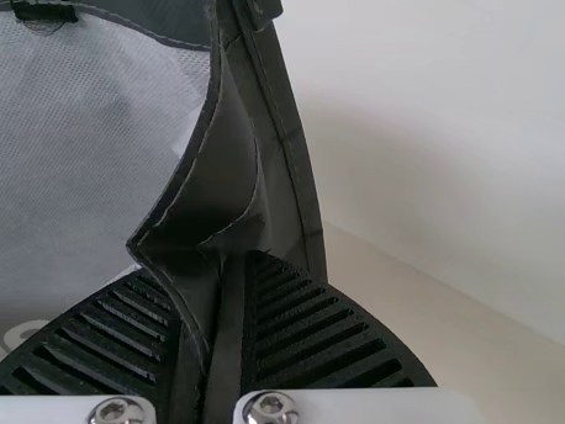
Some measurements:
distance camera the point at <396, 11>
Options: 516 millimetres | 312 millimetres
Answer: 312 millimetres
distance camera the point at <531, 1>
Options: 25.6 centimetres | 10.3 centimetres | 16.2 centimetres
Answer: 25.6 centimetres
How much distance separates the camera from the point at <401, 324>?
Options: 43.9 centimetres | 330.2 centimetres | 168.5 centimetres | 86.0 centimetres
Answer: 43.9 centimetres
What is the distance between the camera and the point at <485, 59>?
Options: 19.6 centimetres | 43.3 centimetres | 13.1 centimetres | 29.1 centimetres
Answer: 29.1 centimetres
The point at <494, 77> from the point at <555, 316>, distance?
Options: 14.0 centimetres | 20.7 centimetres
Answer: 20.7 centimetres
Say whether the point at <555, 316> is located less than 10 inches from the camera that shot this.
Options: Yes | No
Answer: No
